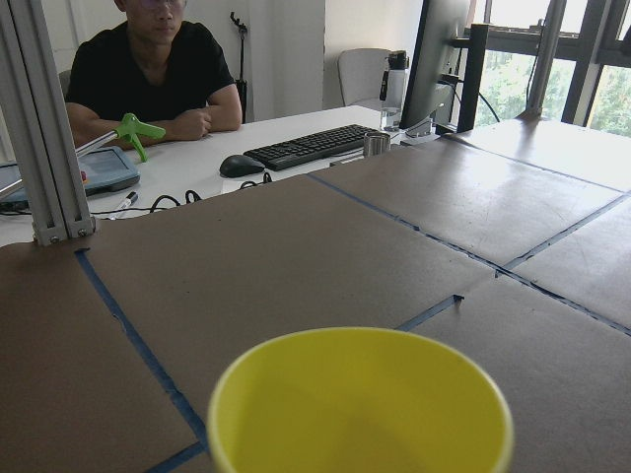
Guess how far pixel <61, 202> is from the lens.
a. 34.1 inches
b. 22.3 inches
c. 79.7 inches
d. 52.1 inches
b
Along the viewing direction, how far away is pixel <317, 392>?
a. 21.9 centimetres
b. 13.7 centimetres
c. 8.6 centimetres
b
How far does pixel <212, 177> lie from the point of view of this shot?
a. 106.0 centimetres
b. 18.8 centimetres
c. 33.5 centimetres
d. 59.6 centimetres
a
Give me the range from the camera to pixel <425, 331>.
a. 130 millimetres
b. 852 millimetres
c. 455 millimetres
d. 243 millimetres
c
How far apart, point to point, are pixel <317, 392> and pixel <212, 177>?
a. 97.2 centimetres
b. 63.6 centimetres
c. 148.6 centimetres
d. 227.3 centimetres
a
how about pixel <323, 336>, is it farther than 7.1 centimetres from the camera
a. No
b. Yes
b
